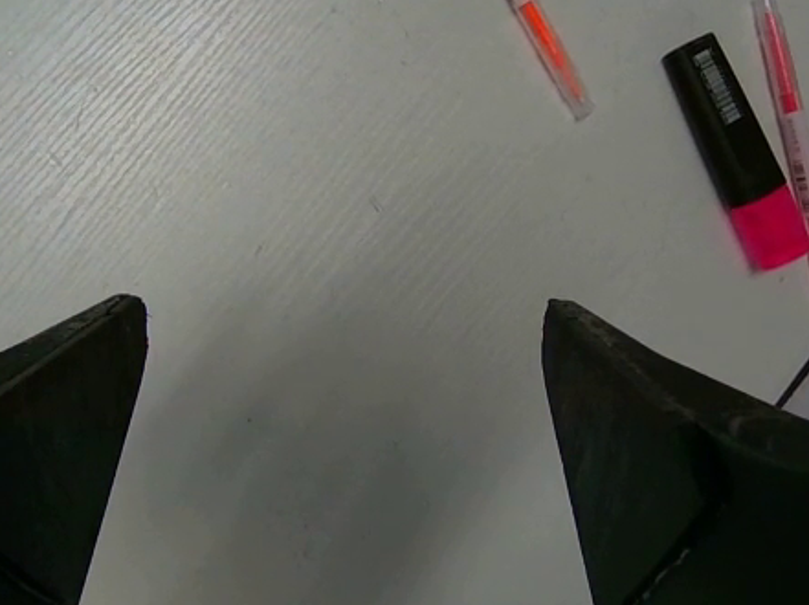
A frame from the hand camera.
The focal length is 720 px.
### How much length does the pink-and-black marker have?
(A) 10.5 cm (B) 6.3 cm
(A)

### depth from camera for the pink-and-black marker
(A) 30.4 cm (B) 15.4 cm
(A)

